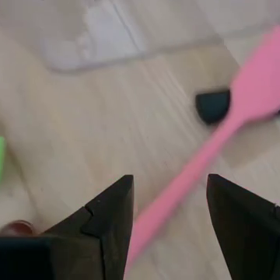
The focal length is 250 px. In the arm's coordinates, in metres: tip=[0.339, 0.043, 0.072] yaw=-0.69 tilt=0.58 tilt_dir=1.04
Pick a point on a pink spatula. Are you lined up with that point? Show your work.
Pink spatula: at (237, 117)
Spot straight below the gripper: (170, 188)
Offset right in the image ≈ 0.049 m
Offset up in the image ≈ 0.049 m
Image right, in the arm's axes = (cos(yaw), sin(yaw)) = (cos(-0.69), sin(-0.69)) = (0.771, -0.637)
Image up, in the arm's axes = (-sin(yaw), cos(yaw)) = (0.637, 0.771)
Move = offset right × image right + offset up × image up = 0.049 × (0.771, -0.637) + 0.049 × (0.637, 0.771) = (0.069, 0.007) m
New position = tip + move = (0.339, 0.043) + (0.069, 0.007) = (0.408, 0.050) m
Distance to move = √(0.069² + 0.007²) = 0.069 m
Lined up (within 0.02 m)? 0.069 ≥ 0.02, so no
